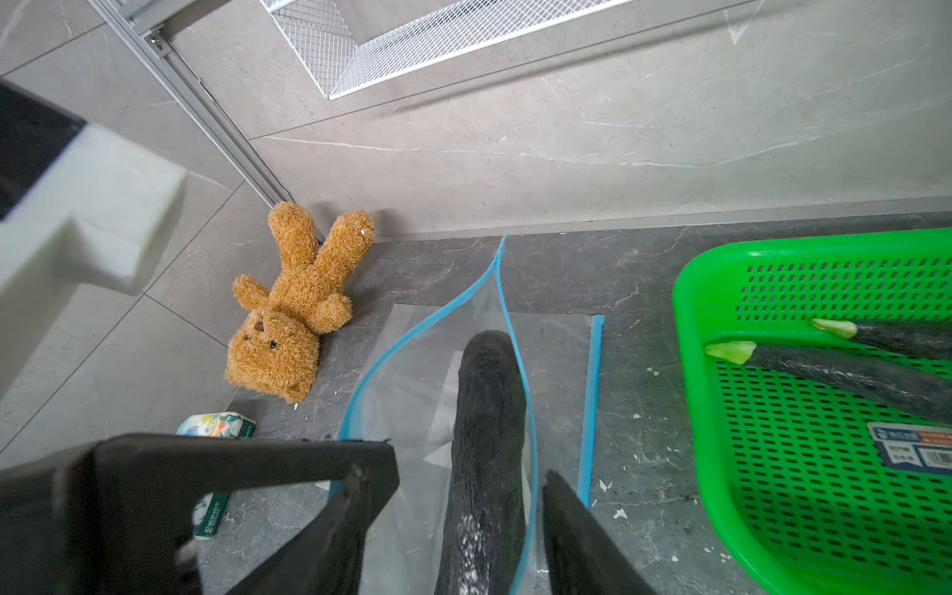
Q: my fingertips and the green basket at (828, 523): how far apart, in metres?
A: The gap is 0.349 m.
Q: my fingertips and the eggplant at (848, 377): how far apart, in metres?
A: The gap is 0.379 m.
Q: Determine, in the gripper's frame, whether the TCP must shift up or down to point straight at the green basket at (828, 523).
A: It's down in the gripper's frame.
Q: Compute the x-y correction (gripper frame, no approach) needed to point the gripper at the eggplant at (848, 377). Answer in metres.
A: It's 0.328 m to the right and 0.093 m down in the gripper's frame.
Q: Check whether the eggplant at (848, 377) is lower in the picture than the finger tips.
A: No.
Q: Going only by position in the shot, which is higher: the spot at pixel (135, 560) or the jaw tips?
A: In the shot, the jaw tips appear higher than the spot at pixel (135, 560).
